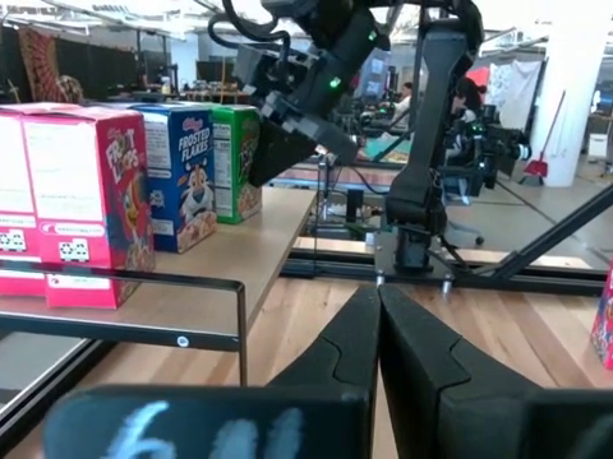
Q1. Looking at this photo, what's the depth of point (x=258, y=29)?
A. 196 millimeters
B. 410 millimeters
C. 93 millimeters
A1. B.

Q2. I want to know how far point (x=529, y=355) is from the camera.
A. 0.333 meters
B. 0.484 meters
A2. B.

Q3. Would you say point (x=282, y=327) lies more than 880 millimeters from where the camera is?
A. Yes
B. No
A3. B.

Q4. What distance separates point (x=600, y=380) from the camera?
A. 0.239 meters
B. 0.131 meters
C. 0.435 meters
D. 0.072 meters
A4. C.

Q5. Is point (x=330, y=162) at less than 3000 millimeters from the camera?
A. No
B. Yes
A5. B.

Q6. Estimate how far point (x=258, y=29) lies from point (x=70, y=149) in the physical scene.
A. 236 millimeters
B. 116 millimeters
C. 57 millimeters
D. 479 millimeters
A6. A.

